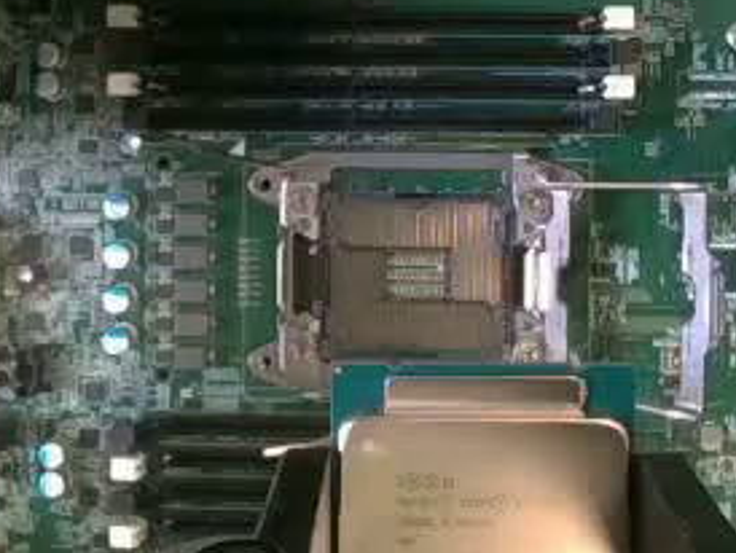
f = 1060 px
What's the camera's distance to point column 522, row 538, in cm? It's about 14.2 cm away.
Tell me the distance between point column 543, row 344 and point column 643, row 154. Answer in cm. approx 6.6 cm
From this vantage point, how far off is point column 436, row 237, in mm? It's roughly 320 mm from the lens.
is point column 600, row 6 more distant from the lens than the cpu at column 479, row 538 yep
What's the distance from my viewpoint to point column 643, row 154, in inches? Approximately 12.6 in.
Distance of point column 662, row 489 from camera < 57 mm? nope
